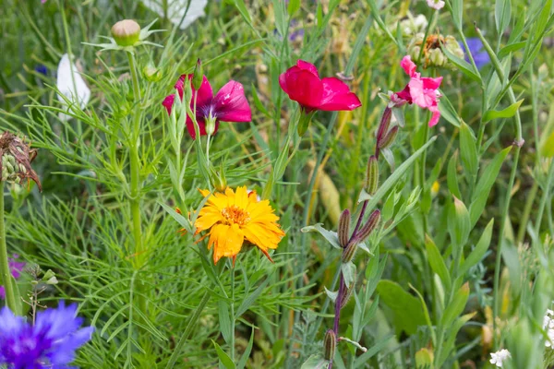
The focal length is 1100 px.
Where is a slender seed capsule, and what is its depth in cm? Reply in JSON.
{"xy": [371, 175], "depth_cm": 42.1}
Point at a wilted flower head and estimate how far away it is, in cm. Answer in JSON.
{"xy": [238, 222], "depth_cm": 40.9}
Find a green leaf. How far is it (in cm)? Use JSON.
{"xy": [486, 185], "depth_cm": 50.4}
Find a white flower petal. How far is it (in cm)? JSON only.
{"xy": [71, 84], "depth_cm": 59.1}
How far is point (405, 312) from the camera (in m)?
0.608
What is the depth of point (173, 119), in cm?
41.4
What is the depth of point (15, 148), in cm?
42.1
